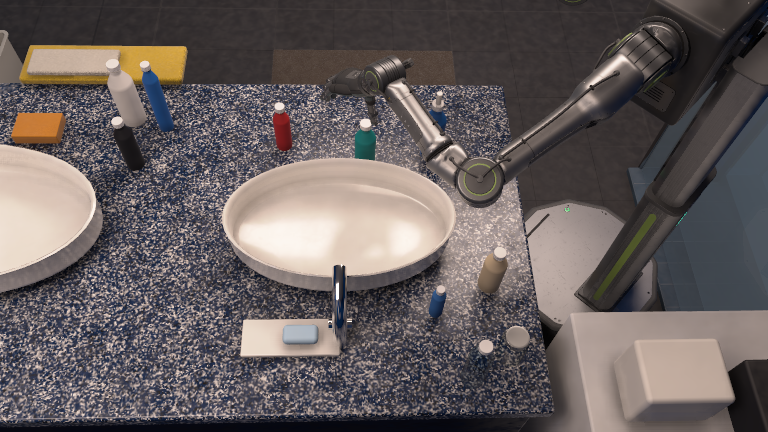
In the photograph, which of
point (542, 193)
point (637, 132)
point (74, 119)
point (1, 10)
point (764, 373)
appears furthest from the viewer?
point (1, 10)

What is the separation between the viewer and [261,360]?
68.33 inches

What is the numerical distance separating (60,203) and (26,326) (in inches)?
14.12

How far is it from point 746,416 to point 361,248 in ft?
3.289

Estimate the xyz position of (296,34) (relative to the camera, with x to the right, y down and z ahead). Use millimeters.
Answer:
(-447, -927, 3529)

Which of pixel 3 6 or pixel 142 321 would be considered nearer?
pixel 142 321

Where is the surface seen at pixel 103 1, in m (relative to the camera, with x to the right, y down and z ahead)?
(-1.461, -1.117, 3.596)

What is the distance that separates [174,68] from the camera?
218.6 centimetres

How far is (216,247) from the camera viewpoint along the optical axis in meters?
1.898

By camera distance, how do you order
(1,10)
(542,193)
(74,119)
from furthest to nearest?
(1,10)
(542,193)
(74,119)

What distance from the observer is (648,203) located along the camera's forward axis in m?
1.971

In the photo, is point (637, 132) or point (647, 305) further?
point (637, 132)

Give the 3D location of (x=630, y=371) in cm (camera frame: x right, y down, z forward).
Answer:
(56.8, 35.8, 159.2)

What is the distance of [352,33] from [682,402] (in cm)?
257.9

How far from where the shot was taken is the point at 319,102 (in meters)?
2.183

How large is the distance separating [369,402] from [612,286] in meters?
1.066

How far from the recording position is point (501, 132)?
2.150 metres

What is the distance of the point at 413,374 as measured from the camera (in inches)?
68.22

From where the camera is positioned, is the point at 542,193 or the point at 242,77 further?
the point at 242,77

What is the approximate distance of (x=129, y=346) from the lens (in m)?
1.741

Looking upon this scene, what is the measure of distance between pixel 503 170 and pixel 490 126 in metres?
0.717

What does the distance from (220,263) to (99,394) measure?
1.439 feet

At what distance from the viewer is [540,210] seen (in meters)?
2.722
